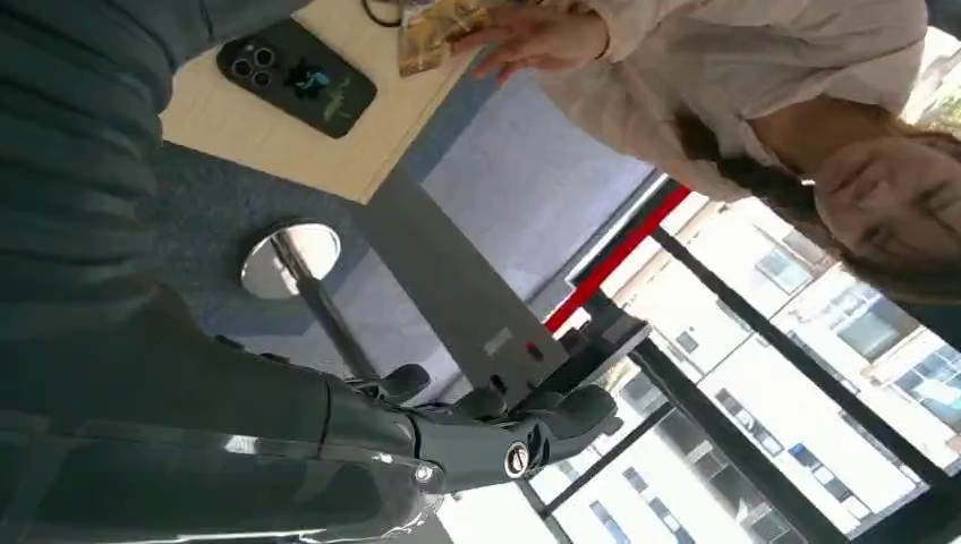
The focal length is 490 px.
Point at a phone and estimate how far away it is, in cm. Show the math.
Position in the image: (278, 61)
Endpoints: (275, 104), (320, 42)
Size in the image = √((320 - 275)² + (104 - 42)²) = 77 px
Real size ≈ 7.2 cm
Distance from the camera = focal length · real size / size in the image = 490 · 7.2 / 77 = 45.8 cm
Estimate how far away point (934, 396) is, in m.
2.625
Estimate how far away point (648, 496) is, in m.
3.103
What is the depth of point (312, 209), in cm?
154.9
